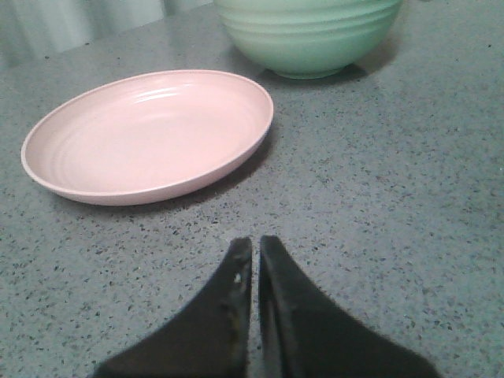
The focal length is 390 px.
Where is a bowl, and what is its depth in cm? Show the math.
Position in the image: (298, 38)
Opposite edges: (232, 39), (382, 39)
Size in pixels = 382 - 232 = 150 px
True size ≈ 14.2 cm
Distance from the camera = focal length × true size / size in pixels = 390 × 14.2 / 150 = 36.9 cm
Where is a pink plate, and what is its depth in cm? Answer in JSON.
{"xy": [147, 138], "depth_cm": 34.0}
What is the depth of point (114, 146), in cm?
33.5
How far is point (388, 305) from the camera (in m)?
0.19
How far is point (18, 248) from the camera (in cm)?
25.0
